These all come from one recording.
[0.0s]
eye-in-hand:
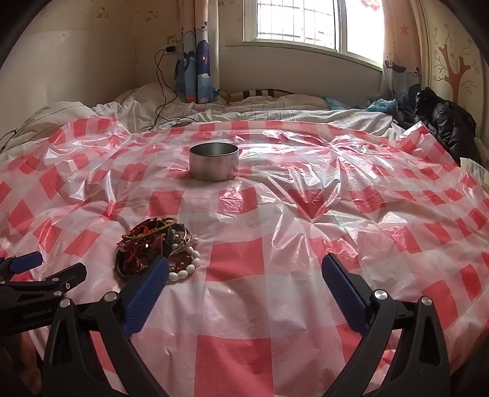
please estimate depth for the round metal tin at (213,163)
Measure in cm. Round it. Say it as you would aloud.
Thirty-two centimetres
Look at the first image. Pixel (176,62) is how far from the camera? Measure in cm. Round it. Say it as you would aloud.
Eighty-six centimetres
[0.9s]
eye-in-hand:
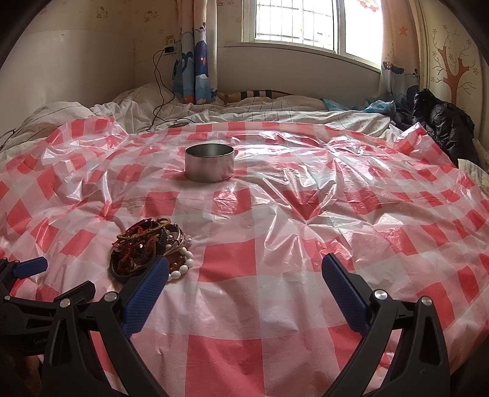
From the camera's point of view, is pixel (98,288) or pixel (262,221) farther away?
Pixel (262,221)
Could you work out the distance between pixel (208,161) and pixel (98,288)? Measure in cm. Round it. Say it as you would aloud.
Twenty-six centimetres
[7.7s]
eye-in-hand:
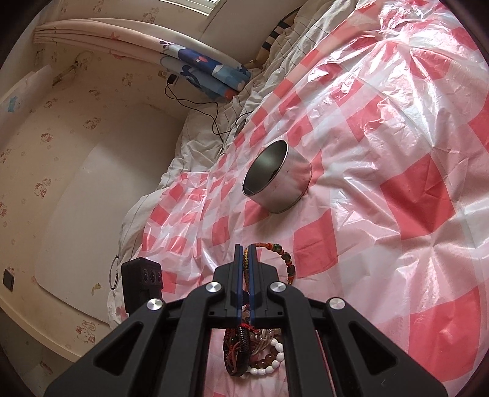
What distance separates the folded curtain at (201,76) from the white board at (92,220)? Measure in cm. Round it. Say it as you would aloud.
Eighty-six centimetres
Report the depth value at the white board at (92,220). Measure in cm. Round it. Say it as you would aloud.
Sixty-seven centimetres
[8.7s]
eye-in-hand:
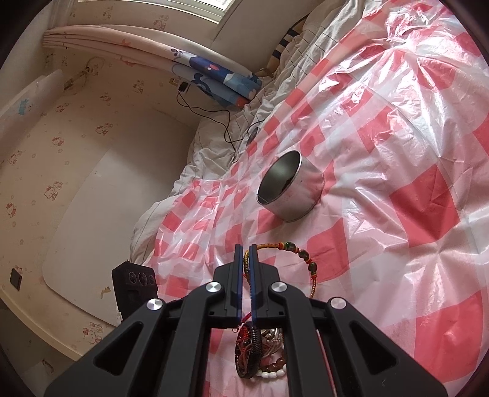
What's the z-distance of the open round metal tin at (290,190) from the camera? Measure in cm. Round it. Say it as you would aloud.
Twenty-three centimetres
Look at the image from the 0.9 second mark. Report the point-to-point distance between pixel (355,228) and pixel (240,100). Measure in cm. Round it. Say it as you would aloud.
Ninety-nine centimetres
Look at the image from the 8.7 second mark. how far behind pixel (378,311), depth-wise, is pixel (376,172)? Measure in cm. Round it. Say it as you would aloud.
Six centimetres
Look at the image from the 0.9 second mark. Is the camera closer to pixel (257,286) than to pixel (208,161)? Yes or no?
Yes
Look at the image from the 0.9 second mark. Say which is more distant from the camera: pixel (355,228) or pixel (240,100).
Pixel (240,100)
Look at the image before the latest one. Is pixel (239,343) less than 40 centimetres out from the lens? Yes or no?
Yes
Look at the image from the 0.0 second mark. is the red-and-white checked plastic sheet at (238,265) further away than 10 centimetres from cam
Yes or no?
Yes
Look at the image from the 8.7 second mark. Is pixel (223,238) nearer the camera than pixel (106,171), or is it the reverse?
Pixel (223,238)
